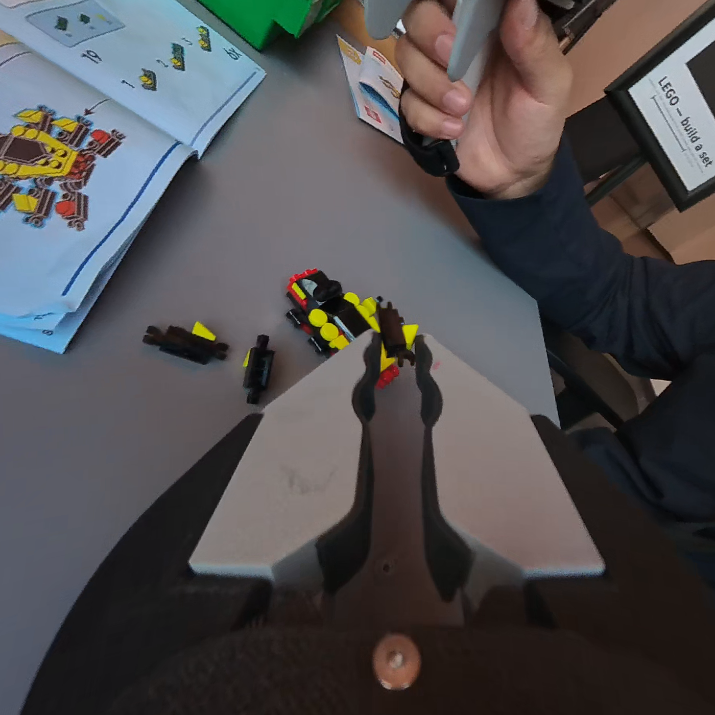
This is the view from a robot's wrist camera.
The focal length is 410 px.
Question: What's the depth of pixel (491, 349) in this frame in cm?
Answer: 29.3

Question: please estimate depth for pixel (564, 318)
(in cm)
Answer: 42.0

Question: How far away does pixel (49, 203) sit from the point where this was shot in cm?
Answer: 15.4

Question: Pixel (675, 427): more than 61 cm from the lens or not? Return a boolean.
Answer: False

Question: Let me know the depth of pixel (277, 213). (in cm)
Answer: 23.5

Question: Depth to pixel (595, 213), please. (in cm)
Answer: 444.0

